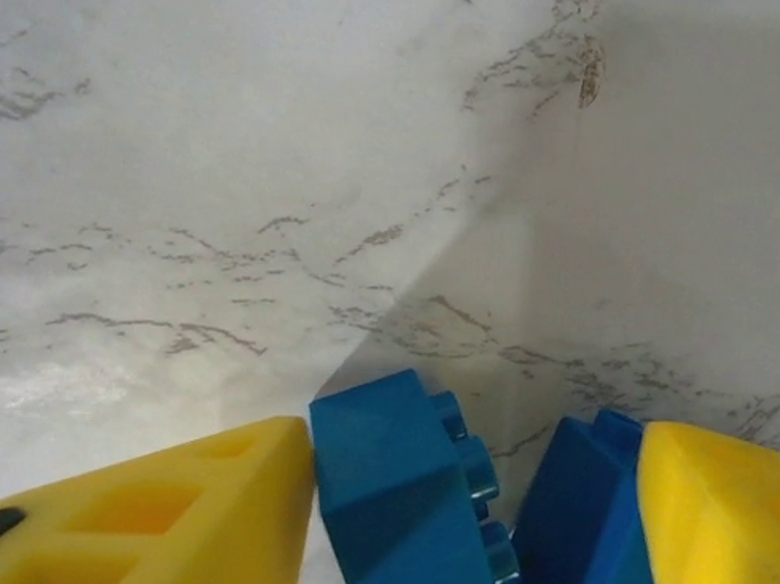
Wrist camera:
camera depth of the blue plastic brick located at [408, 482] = 8.2 centimeters
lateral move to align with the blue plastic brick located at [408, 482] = 0.8 centimeters to the left
